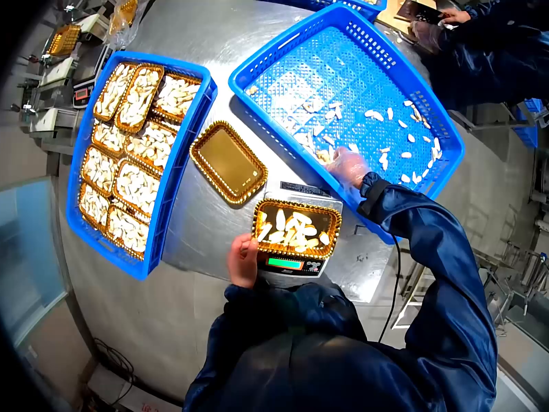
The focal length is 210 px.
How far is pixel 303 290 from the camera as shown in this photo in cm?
51.7

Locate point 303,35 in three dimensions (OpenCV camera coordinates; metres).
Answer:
(0.061, -0.458, 0.425)

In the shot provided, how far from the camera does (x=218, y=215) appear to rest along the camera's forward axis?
56.3 cm

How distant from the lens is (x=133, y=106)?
0.431 metres

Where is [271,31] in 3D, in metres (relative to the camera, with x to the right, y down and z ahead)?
(-0.030, -0.508, 0.462)

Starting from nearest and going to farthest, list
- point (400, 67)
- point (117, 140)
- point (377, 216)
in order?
point (377, 216) → point (400, 67) → point (117, 140)

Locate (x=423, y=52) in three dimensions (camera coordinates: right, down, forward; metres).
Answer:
(0.503, -0.556, 0.456)

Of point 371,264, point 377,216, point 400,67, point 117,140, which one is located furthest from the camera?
point 371,264

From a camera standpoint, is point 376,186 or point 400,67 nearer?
point 376,186

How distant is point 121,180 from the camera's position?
49.0 cm

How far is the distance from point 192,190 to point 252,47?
44.0 centimetres

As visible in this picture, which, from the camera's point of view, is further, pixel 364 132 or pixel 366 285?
pixel 366 285

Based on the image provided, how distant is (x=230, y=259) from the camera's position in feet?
1.366

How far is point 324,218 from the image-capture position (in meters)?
0.479

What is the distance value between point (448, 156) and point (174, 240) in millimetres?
898

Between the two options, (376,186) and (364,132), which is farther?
(364,132)

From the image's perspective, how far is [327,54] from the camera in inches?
18.46

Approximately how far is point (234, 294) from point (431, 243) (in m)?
0.356

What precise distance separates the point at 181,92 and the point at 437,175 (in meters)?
0.767

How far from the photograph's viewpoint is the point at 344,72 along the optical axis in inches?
18.97

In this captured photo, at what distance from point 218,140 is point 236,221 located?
0.720 ft

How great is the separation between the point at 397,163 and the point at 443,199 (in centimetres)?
124.8

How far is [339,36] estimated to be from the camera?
0.453 meters
